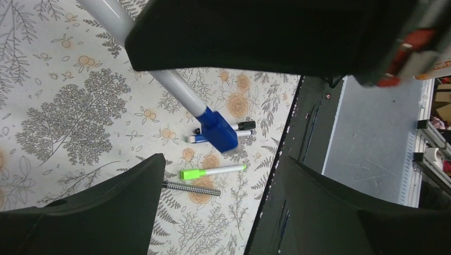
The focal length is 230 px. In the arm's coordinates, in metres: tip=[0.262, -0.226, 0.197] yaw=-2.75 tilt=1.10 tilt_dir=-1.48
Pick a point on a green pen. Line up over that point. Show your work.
Green pen: pixel (213, 172)
Spot straight below the gripper: (155, 160)
Gap right in the picture: about 0.085 m
Gap up in the picture: about -0.015 m
Picture right, in the arm's axes = (cos(yaw), sin(yaw)) = (cos(-2.75), sin(-2.75)) = (-0.924, -0.382)
Picture up, in the arm's axes = (-sin(yaw), cos(yaw)) = (0.382, -0.924)
Move = gap right * picture right + gap up * picture up = 0.085 * (-0.924, -0.382) + (-0.015) * (0.382, -0.924) = (-0.084, -0.019) m
Target = tip + move = (0.262, -0.226) + (-0.084, -0.019) = (0.178, -0.245) m
Distance to move = sqrt((-0.084)^2 + (-0.019)^2) = 0.086 m
Lined up before the move (within 0.02 m)? 0.086 >= 0.02, so no
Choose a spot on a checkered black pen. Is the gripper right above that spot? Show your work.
Checkered black pen: pixel (191, 187)
Spot straight below the gripper: (155, 160)
Gap right in the picture: about 0.051 m
Gap up in the picture: about -0.037 m
Picture right, in the arm's axes = (cos(yaw), sin(yaw)) = (cos(-2.75), sin(-2.75)) = (-0.924, -0.382)
Picture up, in the arm's axes = (-sin(yaw), cos(yaw)) = (0.382, -0.924)
Move = gap right * picture right + gap up * picture up = 0.051 * (-0.924, -0.382) + (-0.037) * (0.382, -0.924) = (-0.061, 0.015) m
Target = tip + move = (0.262, -0.226) + (-0.061, 0.015) = (0.201, -0.211) m
Distance to move = sqrt((-0.061)^2 + 0.015^2) = 0.063 m
Lined up (within 0.02 m)? 0.063 >= 0.02, so no
